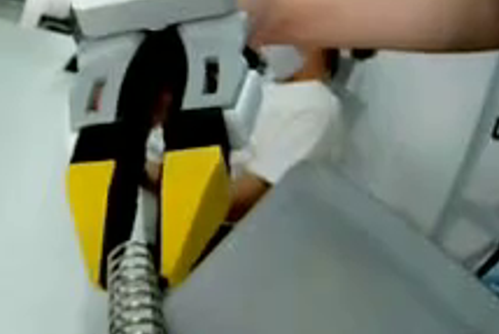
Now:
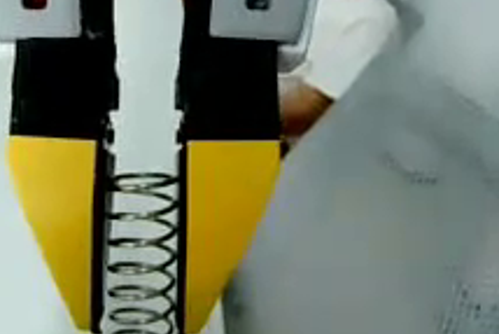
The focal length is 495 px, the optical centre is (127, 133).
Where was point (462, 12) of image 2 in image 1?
[408, 95]
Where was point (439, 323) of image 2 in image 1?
out of view
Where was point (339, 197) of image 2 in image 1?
[263, 281]
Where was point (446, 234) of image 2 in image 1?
[354, 310]
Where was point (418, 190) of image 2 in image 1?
[331, 274]
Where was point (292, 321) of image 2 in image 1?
out of view
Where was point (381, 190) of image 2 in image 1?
[299, 275]
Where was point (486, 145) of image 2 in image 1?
[389, 235]
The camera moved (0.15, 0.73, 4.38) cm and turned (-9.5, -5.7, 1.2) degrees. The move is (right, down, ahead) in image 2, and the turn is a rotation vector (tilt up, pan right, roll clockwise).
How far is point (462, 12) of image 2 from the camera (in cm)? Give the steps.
Match in image 1: (408, 95)
Lens distortion: too large to triangulate
Estimated depth: about 155.4 cm
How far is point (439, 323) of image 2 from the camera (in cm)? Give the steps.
Match in image 1: out of view, so can't triangulate
Estimated depth: about 17.0 cm
